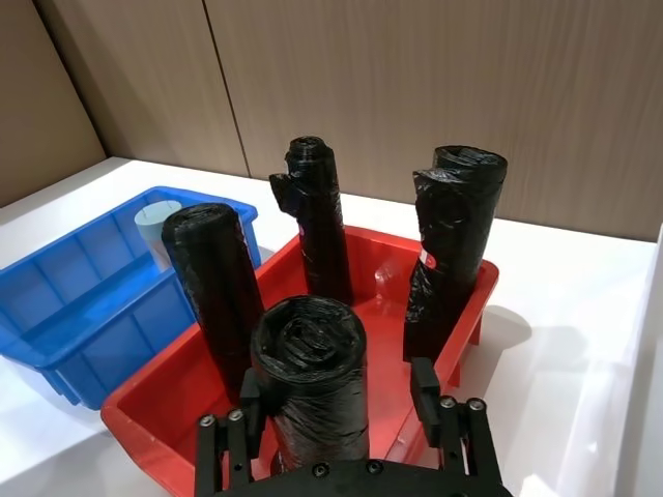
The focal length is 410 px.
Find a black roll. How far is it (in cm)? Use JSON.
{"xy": [311, 363], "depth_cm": 15.4}
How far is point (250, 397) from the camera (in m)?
0.149
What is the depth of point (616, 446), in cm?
25.9
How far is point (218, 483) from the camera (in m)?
0.119
